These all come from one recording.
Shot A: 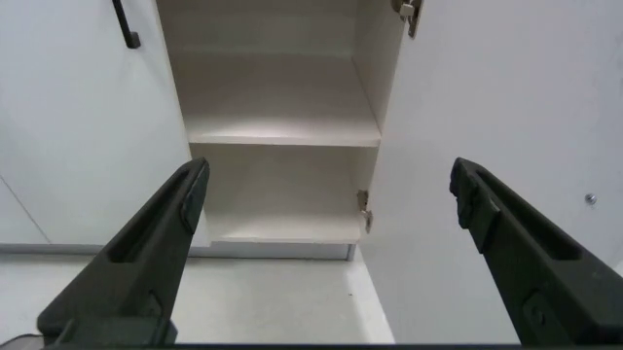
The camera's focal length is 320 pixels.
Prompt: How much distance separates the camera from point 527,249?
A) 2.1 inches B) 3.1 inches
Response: B

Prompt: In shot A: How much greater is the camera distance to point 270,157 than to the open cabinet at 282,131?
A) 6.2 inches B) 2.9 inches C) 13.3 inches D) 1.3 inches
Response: C

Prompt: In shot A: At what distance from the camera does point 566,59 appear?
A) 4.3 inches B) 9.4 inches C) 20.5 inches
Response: B

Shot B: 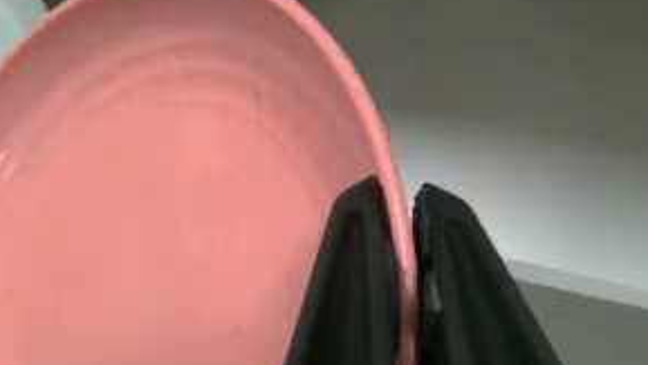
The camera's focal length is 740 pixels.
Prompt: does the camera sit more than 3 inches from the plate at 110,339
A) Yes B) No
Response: A

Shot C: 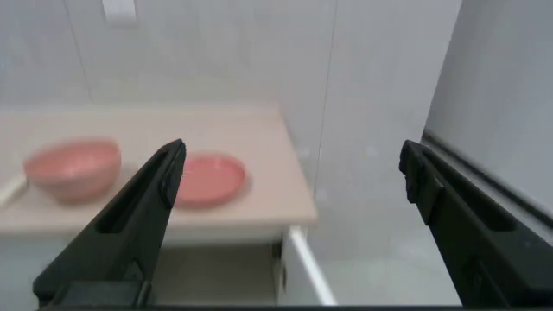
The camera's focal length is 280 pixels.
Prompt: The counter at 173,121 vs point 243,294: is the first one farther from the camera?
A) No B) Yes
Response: B

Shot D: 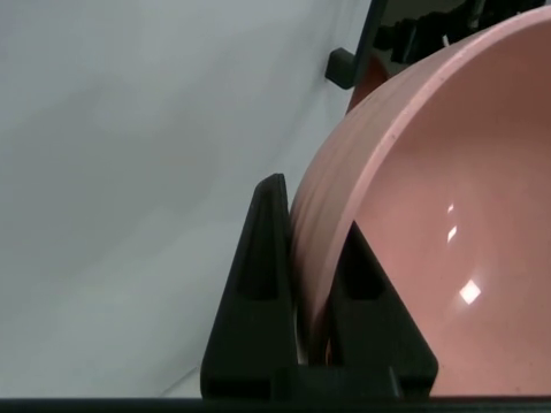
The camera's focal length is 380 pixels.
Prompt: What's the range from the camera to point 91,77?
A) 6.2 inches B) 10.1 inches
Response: A

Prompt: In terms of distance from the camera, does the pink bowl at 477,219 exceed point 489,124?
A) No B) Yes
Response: B

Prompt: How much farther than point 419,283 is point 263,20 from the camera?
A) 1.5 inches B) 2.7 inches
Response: A

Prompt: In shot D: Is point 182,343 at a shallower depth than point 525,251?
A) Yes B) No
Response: B

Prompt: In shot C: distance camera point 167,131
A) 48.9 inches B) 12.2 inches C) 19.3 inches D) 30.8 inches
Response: D

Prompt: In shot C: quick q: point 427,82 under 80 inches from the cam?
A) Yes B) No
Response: A

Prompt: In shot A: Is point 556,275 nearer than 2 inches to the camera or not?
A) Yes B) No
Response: B

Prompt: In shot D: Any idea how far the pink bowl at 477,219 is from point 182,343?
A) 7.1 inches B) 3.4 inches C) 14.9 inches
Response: C

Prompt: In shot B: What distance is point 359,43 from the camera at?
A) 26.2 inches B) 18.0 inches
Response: B

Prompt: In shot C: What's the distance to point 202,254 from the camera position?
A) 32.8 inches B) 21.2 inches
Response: A

